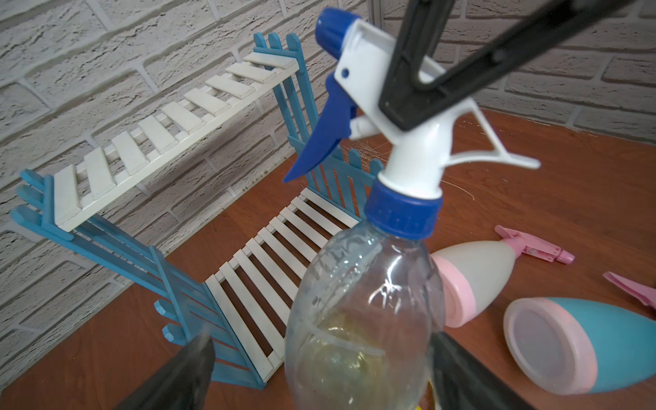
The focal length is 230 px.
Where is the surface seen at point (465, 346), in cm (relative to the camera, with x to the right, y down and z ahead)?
(18.4, 16.3, 29.6)

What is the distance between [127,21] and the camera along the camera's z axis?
1.179ft

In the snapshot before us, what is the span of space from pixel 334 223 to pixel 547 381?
1.072 feet

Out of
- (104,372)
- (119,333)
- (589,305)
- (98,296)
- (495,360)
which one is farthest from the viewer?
(98,296)

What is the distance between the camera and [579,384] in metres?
0.20

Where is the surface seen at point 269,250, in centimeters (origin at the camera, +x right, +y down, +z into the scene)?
(-10.5, 7.2, 45.4)

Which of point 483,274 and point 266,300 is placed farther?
point 266,300

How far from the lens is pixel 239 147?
0.57m

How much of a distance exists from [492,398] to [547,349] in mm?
256

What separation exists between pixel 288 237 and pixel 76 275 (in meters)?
0.43

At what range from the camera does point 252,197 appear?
0.57m

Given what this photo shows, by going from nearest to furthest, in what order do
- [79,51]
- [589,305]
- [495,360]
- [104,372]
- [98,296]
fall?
1. [589,305]
2. [495,360]
3. [79,51]
4. [104,372]
5. [98,296]

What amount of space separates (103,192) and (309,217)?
0.32m

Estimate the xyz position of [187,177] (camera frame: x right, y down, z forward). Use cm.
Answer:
(-30.6, -7.2, 51.9)

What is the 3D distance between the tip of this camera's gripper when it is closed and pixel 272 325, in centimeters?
29.7

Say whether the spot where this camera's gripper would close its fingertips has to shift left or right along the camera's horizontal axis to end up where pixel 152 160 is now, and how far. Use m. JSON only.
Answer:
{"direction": "left", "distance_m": 0.157}

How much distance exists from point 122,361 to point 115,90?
44.0 cm

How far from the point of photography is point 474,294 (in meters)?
0.26

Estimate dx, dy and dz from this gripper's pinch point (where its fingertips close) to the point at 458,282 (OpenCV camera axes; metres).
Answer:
(0.152, 0.024, 0.163)

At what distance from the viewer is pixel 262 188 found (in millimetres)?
577

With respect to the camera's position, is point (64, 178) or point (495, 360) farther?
point (495, 360)

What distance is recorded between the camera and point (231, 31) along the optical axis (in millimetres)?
451

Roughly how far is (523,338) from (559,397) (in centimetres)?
7.1

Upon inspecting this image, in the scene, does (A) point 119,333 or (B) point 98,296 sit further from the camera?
(B) point 98,296

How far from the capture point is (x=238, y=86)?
0.26 m

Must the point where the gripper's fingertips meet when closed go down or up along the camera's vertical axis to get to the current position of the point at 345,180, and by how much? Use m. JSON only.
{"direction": "up", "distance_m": 0.098}

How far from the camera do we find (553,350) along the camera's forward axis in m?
0.22
